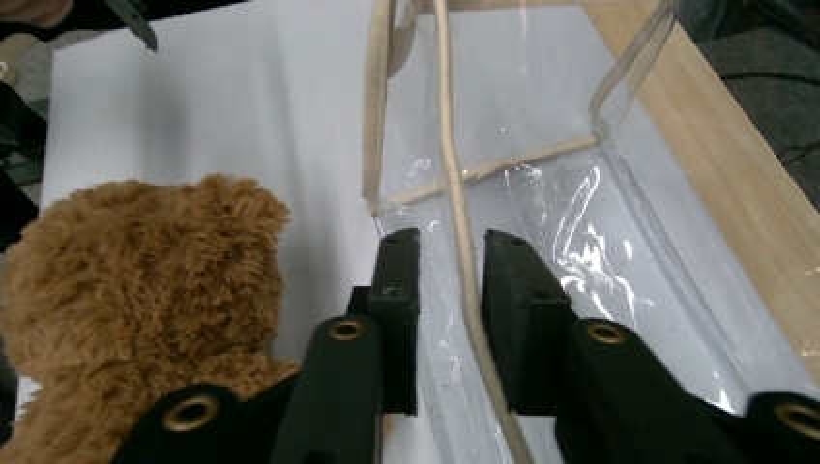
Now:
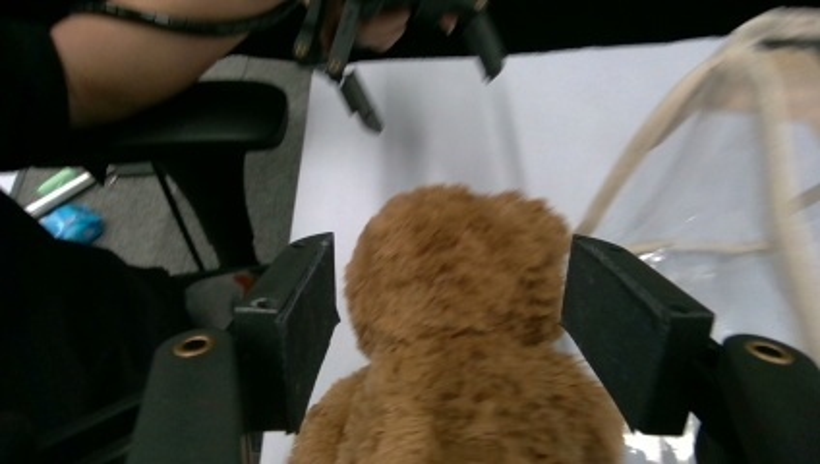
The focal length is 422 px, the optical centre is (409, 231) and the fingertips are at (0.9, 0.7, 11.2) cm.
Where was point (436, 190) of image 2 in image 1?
[87, 196]
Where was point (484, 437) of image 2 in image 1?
out of view
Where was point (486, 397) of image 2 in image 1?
[107, 444]
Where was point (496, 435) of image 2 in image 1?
out of view
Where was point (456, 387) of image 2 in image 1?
[76, 438]
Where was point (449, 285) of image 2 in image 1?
[77, 317]
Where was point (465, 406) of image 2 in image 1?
[79, 461]
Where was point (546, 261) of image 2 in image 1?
[220, 261]
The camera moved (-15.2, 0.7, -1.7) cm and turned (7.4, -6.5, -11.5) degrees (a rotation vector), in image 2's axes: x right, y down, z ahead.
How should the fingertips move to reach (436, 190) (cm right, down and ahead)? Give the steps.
Same point in image 1: (87, 196)
Lens distortion: small
With the camera's turn undone = (87, 196) rotated by (-7.4, 6.5, 11.5) degrees = (166, 197)
Shift in x = 166 − 436 = -270 px
Pixels from centre = 166 − 409 = -243 px
Depth = (focal length × move right − pixels from centre × move ahead) / shift = (422 × (-15.2) − (-243) × (-1.7)) / (-270) = (-6414.4 − 413.1) / (-270) = -6827.5 / (-270) = 25.3 cm
Right of the camera = (x − centre x) × depth / focal length = (436 − 409) × 25.3 / 422 = 1.6 cm
Down from the camera = (y − centre y) × depth / focal length = (190 − 231) × 25.3 / 422 = -2.5 cm
Offset = (right, down, depth) − fingertips = (1.6, -2.5, 25.3) − (0.9, 0.7, 11.2) = (0.7, -3.2, 14.1) cm
Between the fingers? no
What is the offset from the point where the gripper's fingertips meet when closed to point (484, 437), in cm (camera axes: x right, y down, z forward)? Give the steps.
Same point in image 1: out of view, so can't triangulate
Depth by eye ≈ 17.7 cm
Right of the camera = (x − centre x) × depth / focal length = (484 − 409) × 17.7 / 422 = 3.1 cm
Down from the camera = (y − centre y) × depth / focal length = (437 − 231) × 17.7 / 422 = 8.6 cm
Offset = (right, down, depth) − fingertips = (3.1, 8.6, 17.7) − (0.9, 0.7, 11.2) = (2.2, 7.9, 6.5) cm
Between the fingers? no
